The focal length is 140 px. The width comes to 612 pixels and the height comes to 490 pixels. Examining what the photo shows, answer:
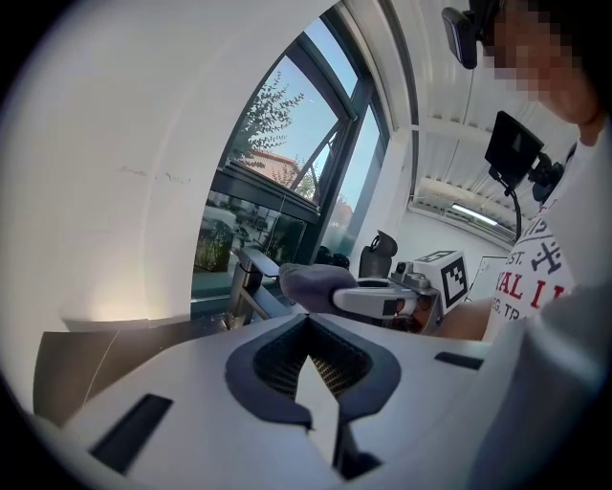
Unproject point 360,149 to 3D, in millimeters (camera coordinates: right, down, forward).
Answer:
(556, -1005, 1305)

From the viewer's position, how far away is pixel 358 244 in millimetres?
1657

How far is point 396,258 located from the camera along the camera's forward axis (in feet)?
12.926

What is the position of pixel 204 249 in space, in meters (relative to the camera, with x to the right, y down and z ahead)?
(-0.537, 0.021, 0.652)

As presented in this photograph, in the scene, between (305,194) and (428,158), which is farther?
(428,158)

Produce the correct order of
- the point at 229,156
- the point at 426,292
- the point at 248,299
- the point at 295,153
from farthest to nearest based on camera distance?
the point at 295,153
the point at 229,156
the point at 248,299
the point at 426,292

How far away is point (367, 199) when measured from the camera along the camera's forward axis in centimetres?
167.1

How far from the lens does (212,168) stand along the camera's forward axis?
0.692ft

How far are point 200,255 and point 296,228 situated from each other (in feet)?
2.129

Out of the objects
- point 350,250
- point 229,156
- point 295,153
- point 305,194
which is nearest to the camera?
point 229,156

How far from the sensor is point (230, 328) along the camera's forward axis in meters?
0.266

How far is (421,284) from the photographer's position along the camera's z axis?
151 millimetres

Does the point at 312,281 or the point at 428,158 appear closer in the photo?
the point at 312,281

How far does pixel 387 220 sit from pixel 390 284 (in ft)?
5.589

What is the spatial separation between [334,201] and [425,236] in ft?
13.567

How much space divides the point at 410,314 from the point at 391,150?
2.092 metres

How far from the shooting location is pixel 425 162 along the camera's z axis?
6.828 ft

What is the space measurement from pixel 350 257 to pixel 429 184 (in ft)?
9.459

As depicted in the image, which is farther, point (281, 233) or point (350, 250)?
point (350, 250)

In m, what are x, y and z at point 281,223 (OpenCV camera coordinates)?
(-0.174, -0.143, 0.933)

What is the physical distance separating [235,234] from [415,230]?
470.9cm

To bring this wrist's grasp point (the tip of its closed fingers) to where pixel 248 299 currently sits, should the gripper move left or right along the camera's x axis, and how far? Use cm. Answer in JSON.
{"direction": "left", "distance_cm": 11.4}

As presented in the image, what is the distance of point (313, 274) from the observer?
6.91 inches

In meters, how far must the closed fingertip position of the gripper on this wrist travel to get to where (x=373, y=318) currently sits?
0.103

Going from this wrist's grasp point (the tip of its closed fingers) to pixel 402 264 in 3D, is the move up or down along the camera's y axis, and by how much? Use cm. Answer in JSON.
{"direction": "up", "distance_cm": 2.3}

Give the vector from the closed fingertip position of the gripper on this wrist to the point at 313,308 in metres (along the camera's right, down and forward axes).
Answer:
(-0.002, 0.024, 0.058)

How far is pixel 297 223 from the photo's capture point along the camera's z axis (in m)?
1.039
